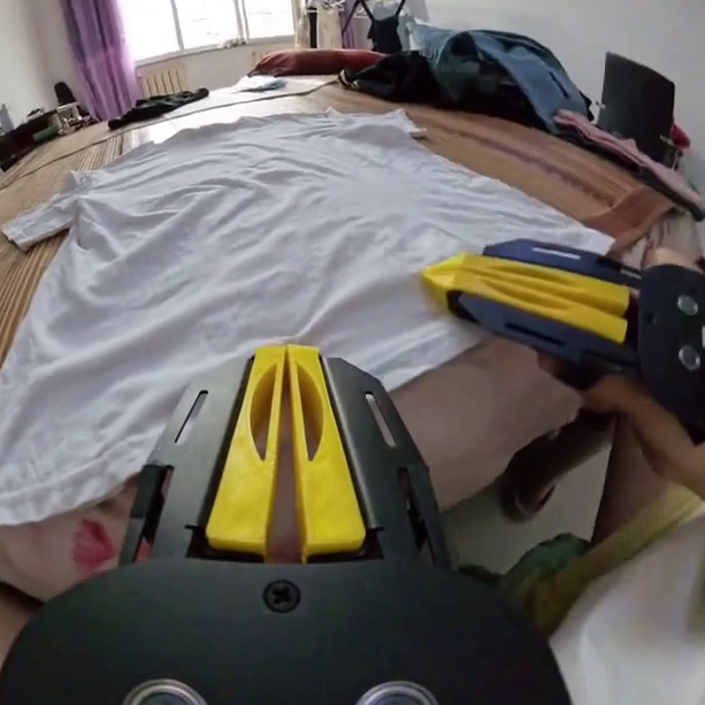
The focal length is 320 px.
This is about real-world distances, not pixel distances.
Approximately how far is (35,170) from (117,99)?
3758 millimetres

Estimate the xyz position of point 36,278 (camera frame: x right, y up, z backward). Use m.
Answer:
(-0.408, 0.100, -0.286)

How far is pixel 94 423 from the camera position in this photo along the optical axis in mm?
176

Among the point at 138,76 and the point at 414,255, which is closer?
the point at 414,255

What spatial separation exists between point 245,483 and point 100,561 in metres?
0.201

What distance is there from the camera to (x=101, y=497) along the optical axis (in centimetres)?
14.9

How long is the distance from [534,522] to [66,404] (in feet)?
3.646

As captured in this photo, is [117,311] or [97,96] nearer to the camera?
[117,311]

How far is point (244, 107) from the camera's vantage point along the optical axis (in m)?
0.899

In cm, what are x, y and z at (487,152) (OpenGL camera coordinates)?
(29.4, 39.9, -57.9)

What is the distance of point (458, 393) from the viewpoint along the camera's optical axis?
0.252 metres

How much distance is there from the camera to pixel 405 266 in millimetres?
298

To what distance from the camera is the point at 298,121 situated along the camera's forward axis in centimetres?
71.7

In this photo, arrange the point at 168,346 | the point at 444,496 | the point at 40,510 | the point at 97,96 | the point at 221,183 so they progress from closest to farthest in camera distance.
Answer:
1. the point at 40,510
2. the point at 168,346
3. the point at 444,496
4. the point at 221,183
5. the point at 97,96

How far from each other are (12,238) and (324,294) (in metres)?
0.625

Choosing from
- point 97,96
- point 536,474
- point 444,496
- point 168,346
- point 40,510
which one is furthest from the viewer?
point 97,96

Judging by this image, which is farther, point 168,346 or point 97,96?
point 97,96

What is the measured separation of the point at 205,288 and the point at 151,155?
1.994 feet

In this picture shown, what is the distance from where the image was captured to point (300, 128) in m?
0.666

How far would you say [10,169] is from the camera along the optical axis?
96.7 cm

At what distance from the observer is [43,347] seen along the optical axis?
20.9cm

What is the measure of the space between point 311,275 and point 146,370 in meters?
0.160

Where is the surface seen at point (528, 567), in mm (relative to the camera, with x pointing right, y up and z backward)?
(258, -287, -365)
